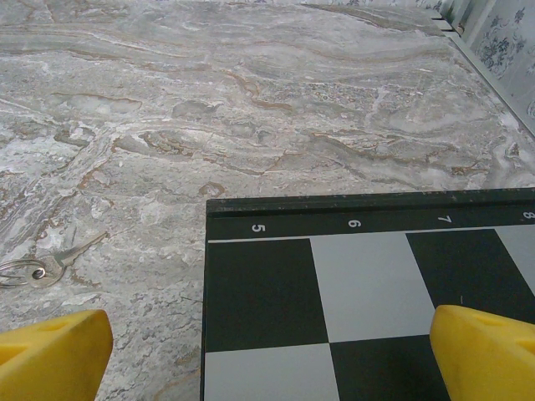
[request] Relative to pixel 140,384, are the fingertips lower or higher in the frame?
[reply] In the frame, the fingertips appear higher than pixel 140,384.
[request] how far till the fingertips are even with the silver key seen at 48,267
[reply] I'd say 2.3 in.
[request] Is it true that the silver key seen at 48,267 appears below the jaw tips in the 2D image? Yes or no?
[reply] No.
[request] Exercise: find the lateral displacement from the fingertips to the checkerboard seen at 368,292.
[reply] Probably 1.4 in right.
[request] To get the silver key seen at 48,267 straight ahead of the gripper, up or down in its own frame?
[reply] It's down.
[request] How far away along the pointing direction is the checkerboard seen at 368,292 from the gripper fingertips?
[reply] 0.9 in more.
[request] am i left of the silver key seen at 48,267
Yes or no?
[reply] no
